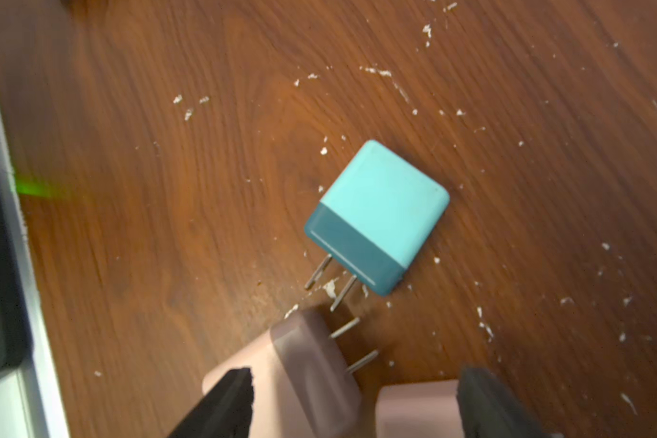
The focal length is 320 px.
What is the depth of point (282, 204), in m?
0.155
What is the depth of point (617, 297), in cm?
12.8
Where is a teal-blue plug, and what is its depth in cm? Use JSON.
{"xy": [380, 210], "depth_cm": 12.0}
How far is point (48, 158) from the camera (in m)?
0.179
